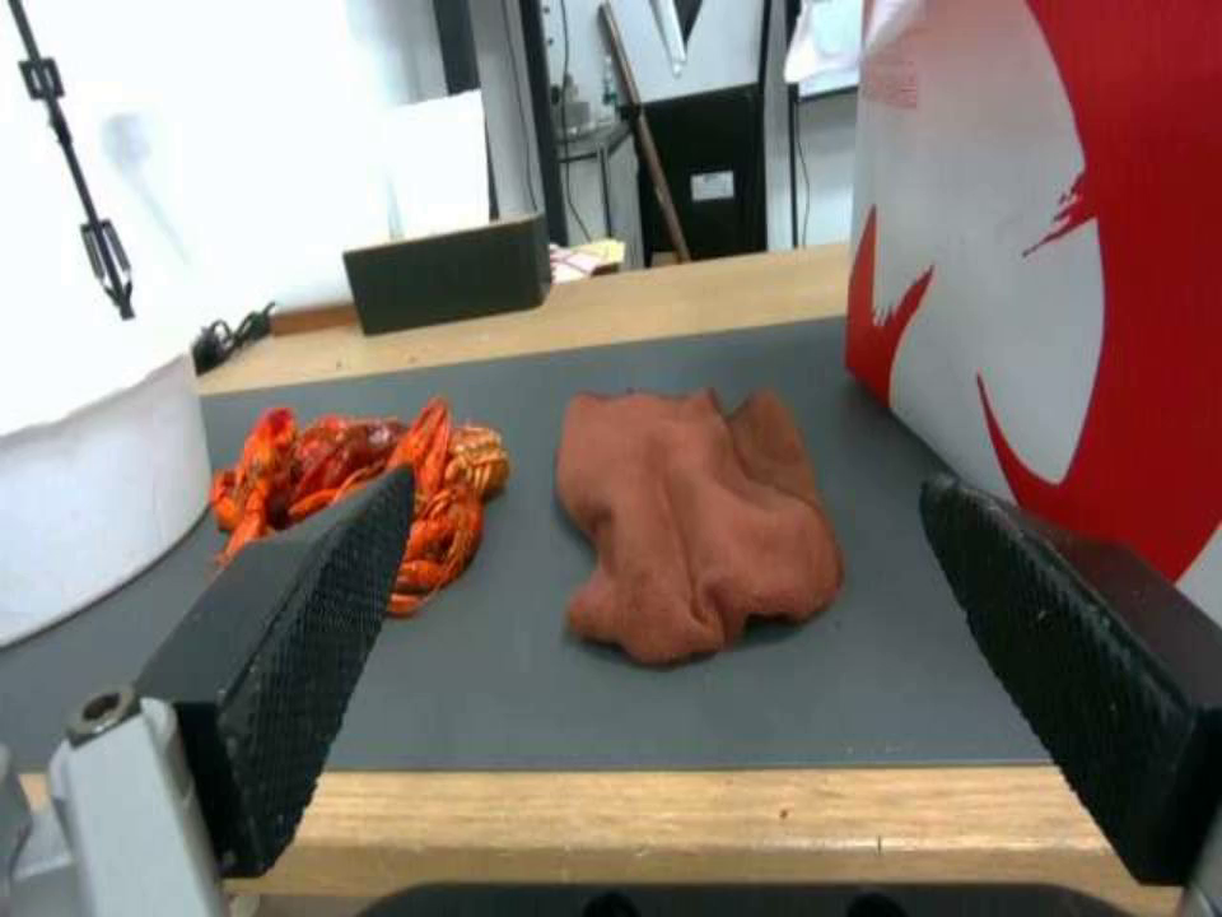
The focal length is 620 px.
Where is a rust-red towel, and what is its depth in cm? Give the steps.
Position in the image: (693, 515)
Opposite edges: (582, 534), (826, 511)
Size in pixels = √((826 − 582)² + (534 − 511)²) = 245 px
True size ≈ 12.5 cm
Depth = focal length × true size ÷ size in pixels = 620 × 12.5 ÷ 245 = 31.6 cm
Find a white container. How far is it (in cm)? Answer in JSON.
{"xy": [91, 470], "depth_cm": 35.6}
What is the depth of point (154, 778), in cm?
6.2
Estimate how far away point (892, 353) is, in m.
0.374
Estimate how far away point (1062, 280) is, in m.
0.235
